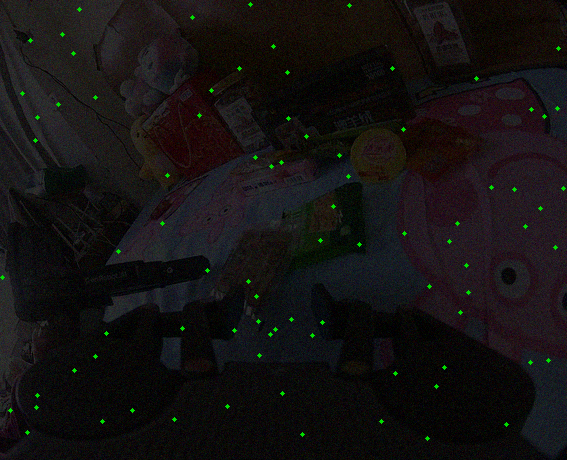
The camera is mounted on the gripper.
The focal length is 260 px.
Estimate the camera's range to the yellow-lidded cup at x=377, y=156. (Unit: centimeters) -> 20.2cm.
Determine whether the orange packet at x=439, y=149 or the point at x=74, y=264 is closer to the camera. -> The orange packet at x=439, y=149.
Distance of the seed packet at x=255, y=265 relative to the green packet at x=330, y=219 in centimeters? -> 6.5cm.
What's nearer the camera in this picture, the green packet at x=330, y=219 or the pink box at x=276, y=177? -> The green packet.
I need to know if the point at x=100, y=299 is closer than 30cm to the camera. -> Yes.
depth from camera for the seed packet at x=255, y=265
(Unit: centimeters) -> 19.9cm.
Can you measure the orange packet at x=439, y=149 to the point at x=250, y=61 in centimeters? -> 47.6cm.
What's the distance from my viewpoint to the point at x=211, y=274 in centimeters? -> 26.5cm.
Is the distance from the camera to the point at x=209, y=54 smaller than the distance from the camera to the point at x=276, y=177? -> No.
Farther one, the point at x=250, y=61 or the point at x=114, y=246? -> The point at x=114, y=246.
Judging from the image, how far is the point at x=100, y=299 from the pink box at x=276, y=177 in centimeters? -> 22.2cm.
